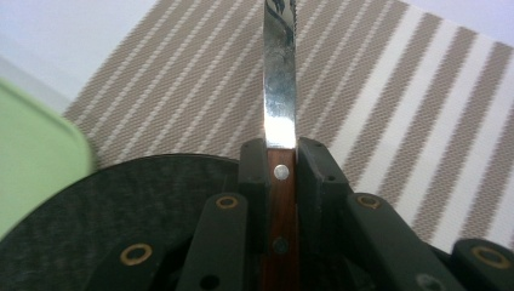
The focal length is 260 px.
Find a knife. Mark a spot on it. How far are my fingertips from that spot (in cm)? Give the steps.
Where the fingertips would meet: pixel (277, 160), depth ≈ 11.2 cm
Knife: pixel (280, 262), depth ≈ 8.9 cm
Ahead = object depth - fingertip depth = 8.9 - 11.2 = -2.3 cm
Right of the fingertips ≈ -0.1 cm
Down from the fingertips ≈ 3.3 cm
Straight-line distance = √(ahead² + right² + down²) = √((-2.3)² + (-0.1)² + 3.3²) = 4.0 cm
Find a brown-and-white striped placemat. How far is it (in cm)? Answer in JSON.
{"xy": [405, 78], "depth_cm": 16.0}
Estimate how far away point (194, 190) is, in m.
0.128
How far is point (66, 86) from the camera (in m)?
0.170
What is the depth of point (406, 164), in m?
0.145
